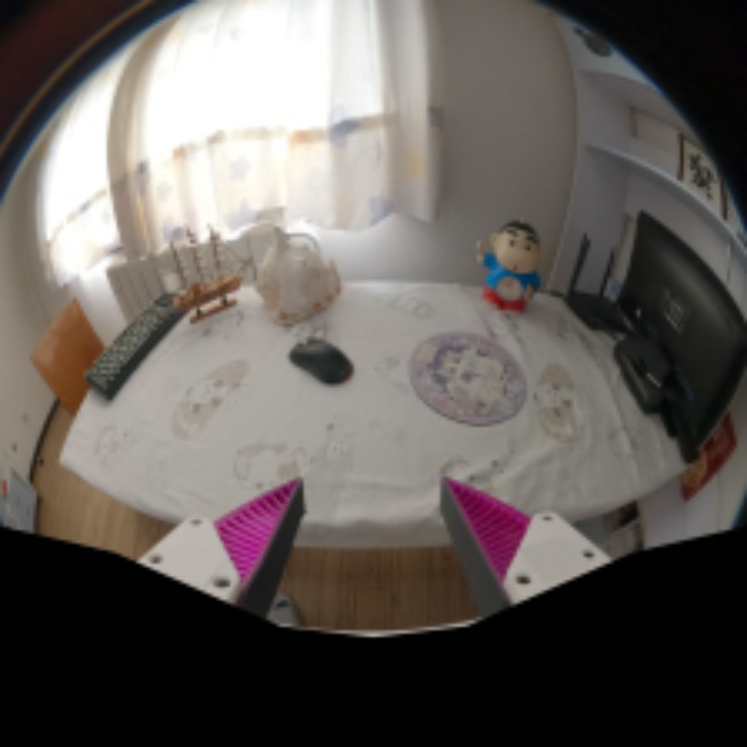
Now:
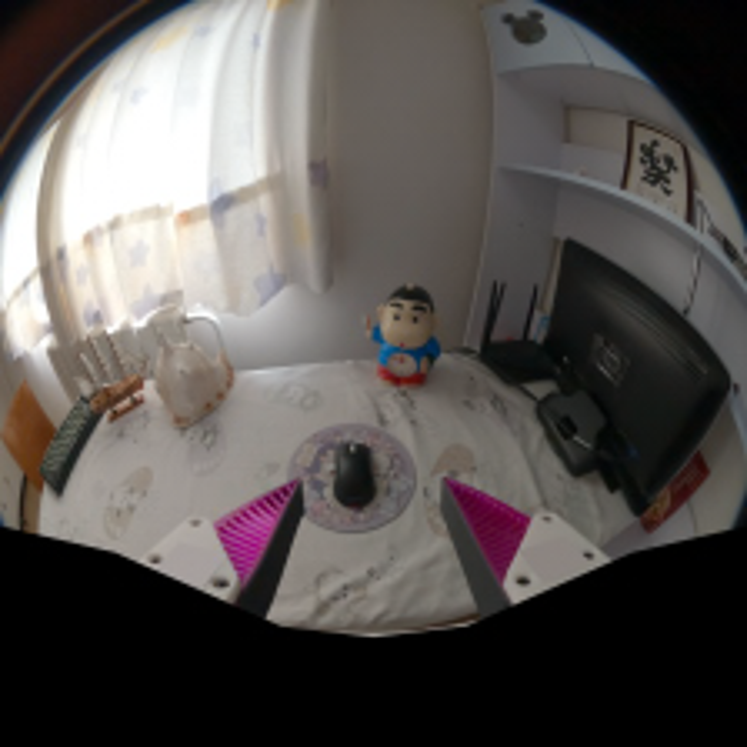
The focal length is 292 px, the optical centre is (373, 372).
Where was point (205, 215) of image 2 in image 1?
[322, 136]
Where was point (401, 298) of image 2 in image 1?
[516, 228]
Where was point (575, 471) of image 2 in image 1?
[645, 409]
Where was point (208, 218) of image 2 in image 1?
[326, 139]
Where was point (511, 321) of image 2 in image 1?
[591, 278]
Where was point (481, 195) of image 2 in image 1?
[568, 163]
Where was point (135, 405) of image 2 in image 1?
[225, 306]
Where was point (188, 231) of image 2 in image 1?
[303, 149]
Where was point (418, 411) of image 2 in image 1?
[521, 332]
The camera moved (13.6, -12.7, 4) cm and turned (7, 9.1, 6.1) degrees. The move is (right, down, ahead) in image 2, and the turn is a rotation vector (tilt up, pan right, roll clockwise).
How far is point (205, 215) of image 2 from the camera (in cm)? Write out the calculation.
Same point in image 1: (322, 136)
Lens distortion: too large to triangulate
Depth ≈ 55.3 cm
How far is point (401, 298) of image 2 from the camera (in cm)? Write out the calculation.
Same point in image 1: (516, 228)
Lens distortion: too large to triangulate
Depth ≈ 55.7 cm
